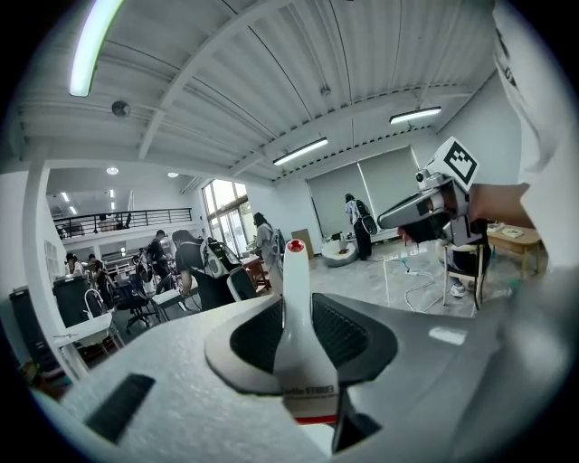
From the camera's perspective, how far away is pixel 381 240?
363.9cm

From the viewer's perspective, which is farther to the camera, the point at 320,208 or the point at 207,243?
the point at 320,208

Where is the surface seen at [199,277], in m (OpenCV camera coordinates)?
(-0.873, 0.442, 1.090)

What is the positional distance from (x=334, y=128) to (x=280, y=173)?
84.78 inches

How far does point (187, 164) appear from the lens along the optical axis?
1934 millimetres

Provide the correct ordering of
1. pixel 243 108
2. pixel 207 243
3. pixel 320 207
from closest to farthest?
pixel 207 243 < pixel 243 108 < pixel 320 207

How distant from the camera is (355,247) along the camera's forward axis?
335.0 centimetres

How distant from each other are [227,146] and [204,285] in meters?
2.29

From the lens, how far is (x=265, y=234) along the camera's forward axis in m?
2.07

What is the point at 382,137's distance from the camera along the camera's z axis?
115.93 inches

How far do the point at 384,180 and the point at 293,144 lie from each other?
292.6cm

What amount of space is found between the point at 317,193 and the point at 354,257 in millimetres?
2339

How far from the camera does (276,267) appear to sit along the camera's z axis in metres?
2.10

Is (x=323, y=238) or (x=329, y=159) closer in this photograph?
(x=329, y=159)

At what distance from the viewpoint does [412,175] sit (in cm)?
322.4

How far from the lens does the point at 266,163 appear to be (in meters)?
3.23

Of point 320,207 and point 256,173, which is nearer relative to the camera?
point 256,173

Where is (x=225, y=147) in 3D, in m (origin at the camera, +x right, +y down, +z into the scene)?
(-1.234, -1.499, 2.128)

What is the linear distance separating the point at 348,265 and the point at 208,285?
279.1cm

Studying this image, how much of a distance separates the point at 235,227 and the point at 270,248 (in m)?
4.04

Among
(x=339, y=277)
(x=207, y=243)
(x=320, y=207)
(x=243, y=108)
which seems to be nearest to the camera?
(x=207, y=243)

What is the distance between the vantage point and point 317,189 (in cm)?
437.2

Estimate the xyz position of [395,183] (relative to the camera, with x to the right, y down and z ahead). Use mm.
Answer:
(3098, -1417, 3461)
